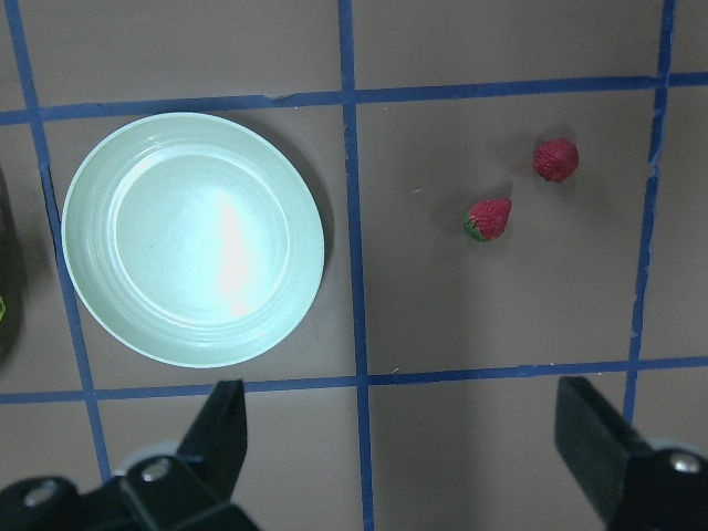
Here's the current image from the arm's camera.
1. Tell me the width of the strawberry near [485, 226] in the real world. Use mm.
Approx. 29 millimetres
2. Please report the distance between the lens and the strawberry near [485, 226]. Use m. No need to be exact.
Approx. 0.40 metres
